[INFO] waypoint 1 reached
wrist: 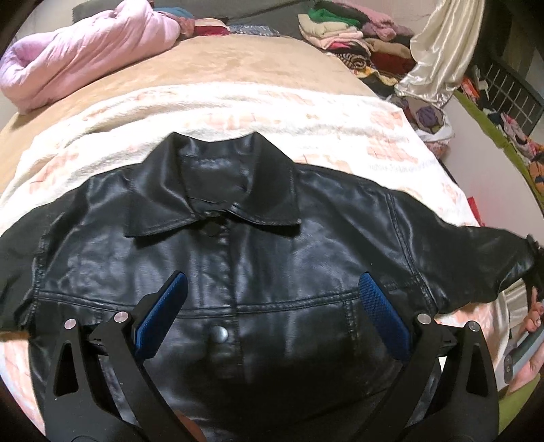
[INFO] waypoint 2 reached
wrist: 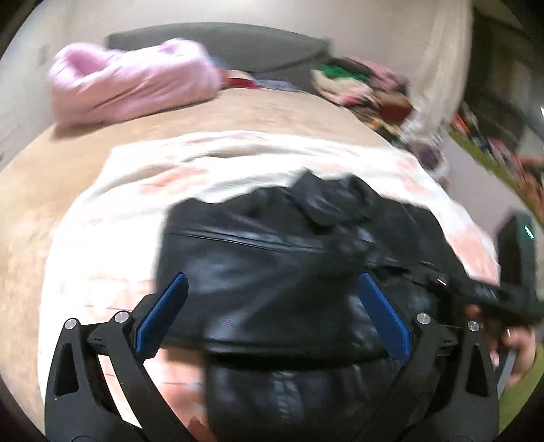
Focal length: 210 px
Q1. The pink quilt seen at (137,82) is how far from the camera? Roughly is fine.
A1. 540 mm.

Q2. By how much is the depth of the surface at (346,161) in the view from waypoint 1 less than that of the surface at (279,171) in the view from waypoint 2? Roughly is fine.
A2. 103 mm.

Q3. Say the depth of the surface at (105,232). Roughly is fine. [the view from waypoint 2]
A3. 233 mm.

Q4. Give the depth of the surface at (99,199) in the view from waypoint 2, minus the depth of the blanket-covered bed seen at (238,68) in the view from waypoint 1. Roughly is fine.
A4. -256 mm.

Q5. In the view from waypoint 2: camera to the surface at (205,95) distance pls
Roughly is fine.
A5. 854 mm.

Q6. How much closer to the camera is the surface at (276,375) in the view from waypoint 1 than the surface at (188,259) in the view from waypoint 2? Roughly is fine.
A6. 42 mm.

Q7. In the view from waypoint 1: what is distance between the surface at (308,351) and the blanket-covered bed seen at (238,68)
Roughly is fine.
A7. 704 mm.

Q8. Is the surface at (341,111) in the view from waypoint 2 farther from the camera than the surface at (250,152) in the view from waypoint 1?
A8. Yes.

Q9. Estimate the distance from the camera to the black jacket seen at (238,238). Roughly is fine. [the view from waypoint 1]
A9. 204 mm.

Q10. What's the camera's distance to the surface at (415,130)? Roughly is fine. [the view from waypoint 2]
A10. 1446 mm.

